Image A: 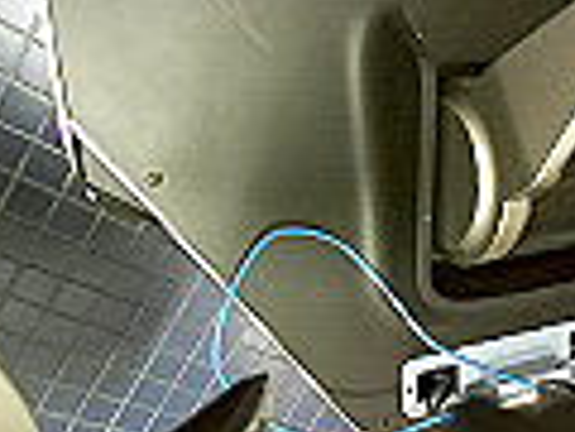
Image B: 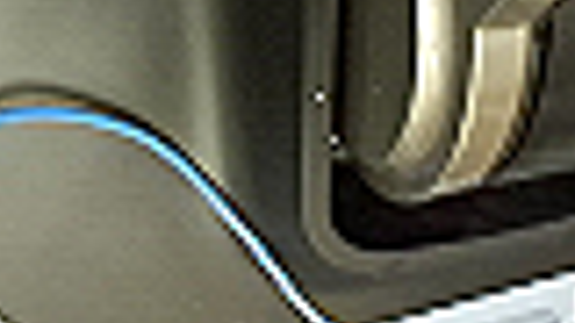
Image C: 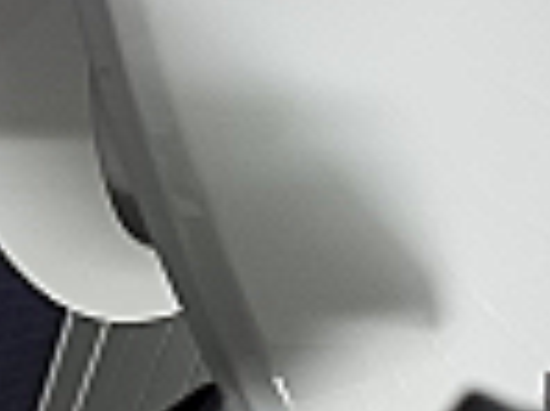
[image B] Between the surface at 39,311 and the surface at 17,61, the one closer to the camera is the surface at 17,61.
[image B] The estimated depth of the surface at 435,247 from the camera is 10.5 inches.
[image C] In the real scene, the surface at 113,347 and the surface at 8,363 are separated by 9.0 inches, point to point.
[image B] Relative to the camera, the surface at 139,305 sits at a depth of 10.3 inches.
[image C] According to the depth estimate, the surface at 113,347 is 36.5 inches from the camera.
